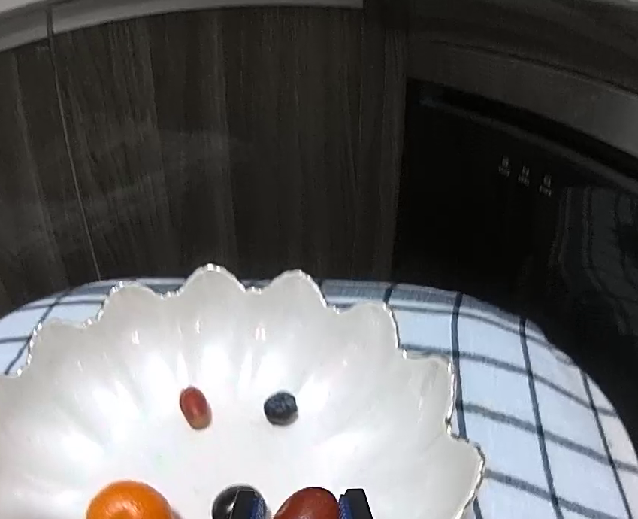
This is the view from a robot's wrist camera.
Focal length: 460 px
I need to know which is nearer the camera, the spot at pixel <440, 473> or the spot at pixel <98, 255>.
Answer: The spot at pixel <440, 473> is closer to the camera.
distance camera the spot at pixel <68, 60>
[cm]
Answer: Roughly 39.9 cm from the viewpoint.
Distance of the spot at pixel <561, 272> from the lens in cm?
Answer: 41.7 cm from the camera.
Estimate the distance that separates the spot at pixel <392, 493> and the spot at pixel <355, 136>. [cm]
Answer: My estimate is 48.5 cm.
I'd like to know which is nearer the camera: the spot at pixel <114, 220> or the spot at pixel <355, 136>.
Answer: I'd say the spot at pixel <114, 220>.
is the spot at pixel <392, 493> closer than 12 cm to the camera
Answer: no
How far from the spot at pixel <114, 220> is the spot at pixel <98, 255> in cm?
Answer: Roughly 4.8 cm.
